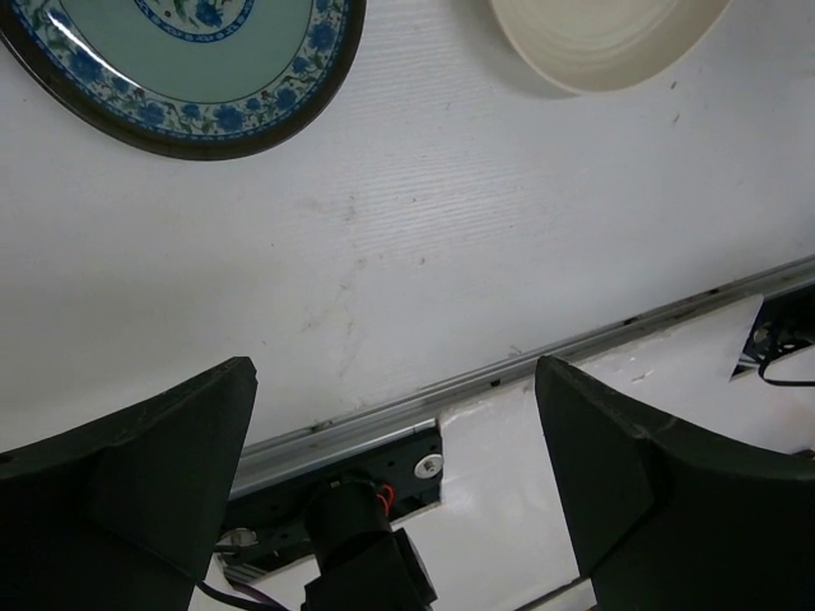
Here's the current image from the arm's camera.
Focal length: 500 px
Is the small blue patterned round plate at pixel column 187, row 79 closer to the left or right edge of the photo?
Left
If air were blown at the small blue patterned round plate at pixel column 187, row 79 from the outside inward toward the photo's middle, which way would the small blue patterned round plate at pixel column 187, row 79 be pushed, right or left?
Right
